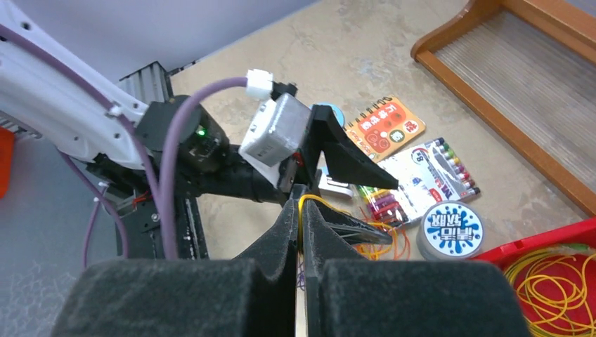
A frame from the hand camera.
How much farther away does the surface at x=557, y=136 sit than the surface at x=197, y=114? Answer in a sentence. -> Depth difference is 16.6 cm.
Nearer to camera: the surface at x=443, y=223, or the surface at x=51, y=301? Answer in a sentence. -> The surface at x=443, y=223 is nearer.
distance camera the surface at x=206, y=233
Answer in a sentence. -> It's about 47.9 cm away.
What distance is the surface at x=166, y=42 from the camera at? Tell me briefly. -> 65.0 cm or so.
Can you estimate how far the surface at x=388, y=160 is from the surface at x=206, y=233? Tell me briefly. -> Around 30.0 cm.
In three-dimensional space, how far apart are the surface at x=557, y=136 and the surface at x=51, y=301? Tell me briefly. -> About 79.3 cm, straight-line.
